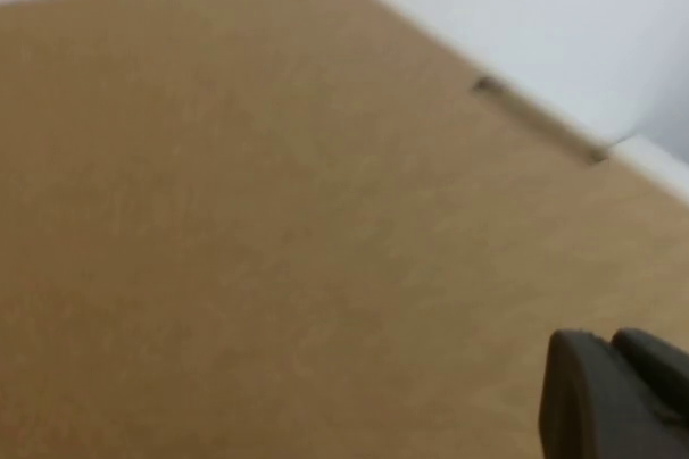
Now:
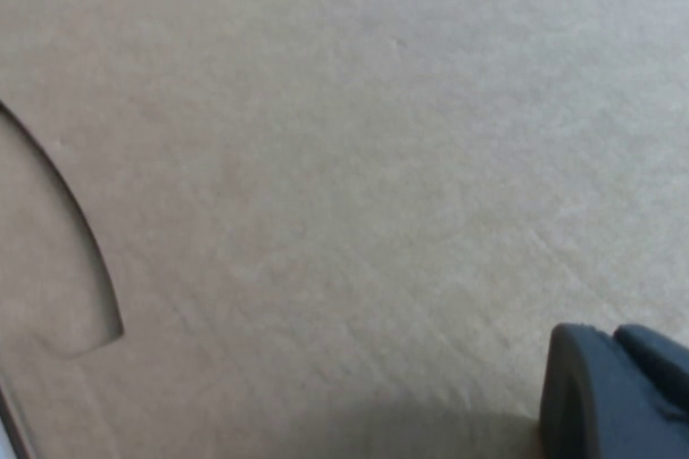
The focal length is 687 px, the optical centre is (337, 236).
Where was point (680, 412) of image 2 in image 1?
on the gripper
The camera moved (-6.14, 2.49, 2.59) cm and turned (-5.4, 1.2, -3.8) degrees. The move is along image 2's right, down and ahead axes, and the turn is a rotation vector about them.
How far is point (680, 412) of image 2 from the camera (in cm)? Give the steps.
Same point in image 1: it moves with the camera, so can't triangulate
Depth: about 8.7 cm
